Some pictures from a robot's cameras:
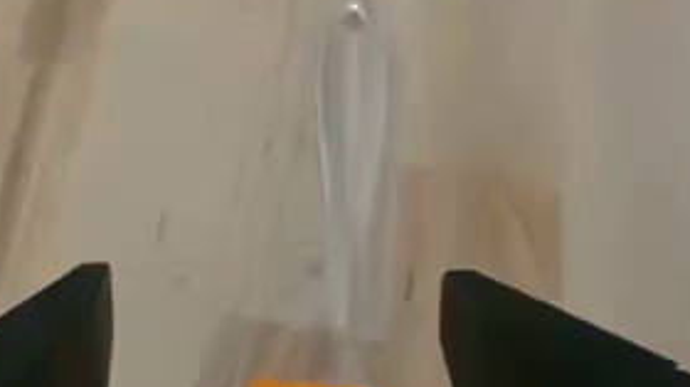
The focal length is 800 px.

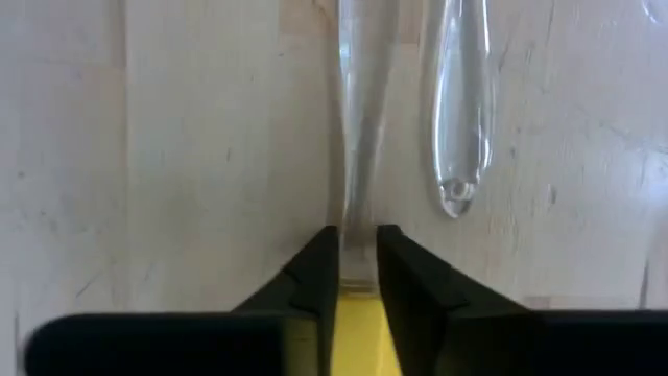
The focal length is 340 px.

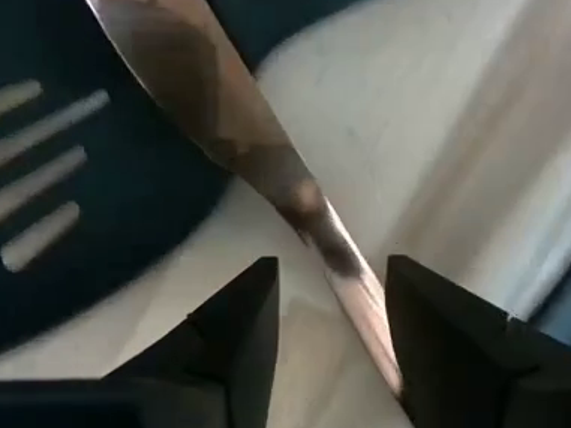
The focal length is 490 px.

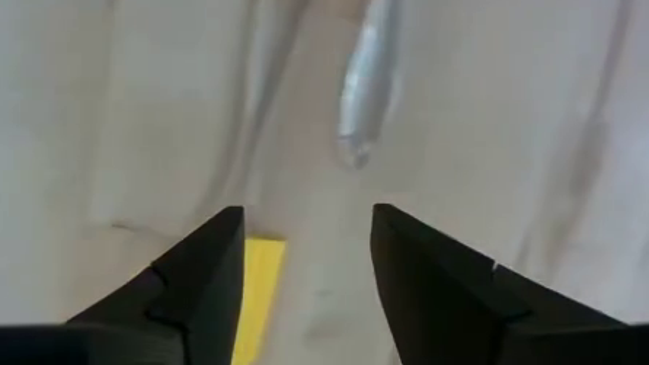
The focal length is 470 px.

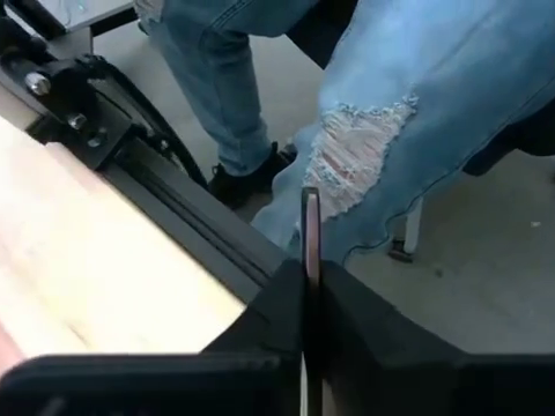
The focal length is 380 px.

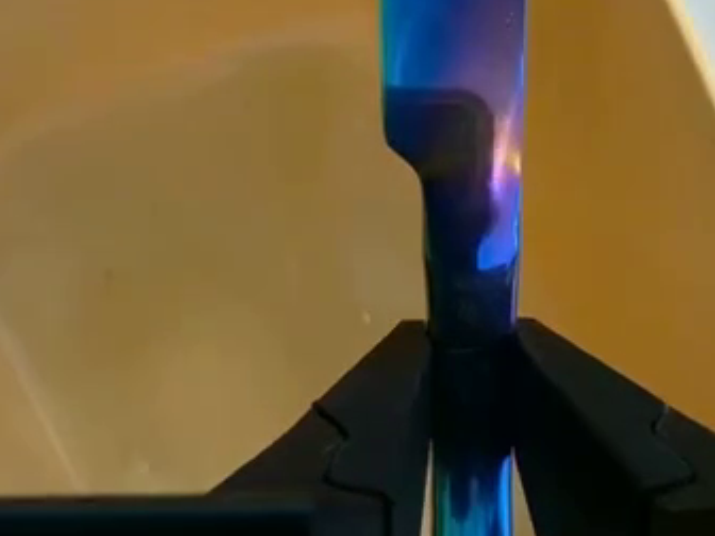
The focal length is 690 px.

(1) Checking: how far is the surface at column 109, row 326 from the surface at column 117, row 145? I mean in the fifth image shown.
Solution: around 6.9 cm
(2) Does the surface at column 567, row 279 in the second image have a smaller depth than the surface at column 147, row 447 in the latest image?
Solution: yes
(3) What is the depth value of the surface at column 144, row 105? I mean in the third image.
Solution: around 10.7 cm
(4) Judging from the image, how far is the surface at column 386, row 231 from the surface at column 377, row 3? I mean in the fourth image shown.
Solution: around 10.6 cm
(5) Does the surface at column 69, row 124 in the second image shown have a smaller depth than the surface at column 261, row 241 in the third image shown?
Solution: yes
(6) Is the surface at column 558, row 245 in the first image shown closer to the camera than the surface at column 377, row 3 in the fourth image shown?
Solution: no
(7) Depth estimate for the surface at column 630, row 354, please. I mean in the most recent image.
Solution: around 18.3 cm
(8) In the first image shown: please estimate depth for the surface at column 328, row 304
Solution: around 23.5 cm
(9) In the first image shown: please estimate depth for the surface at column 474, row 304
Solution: around 10.0 cm
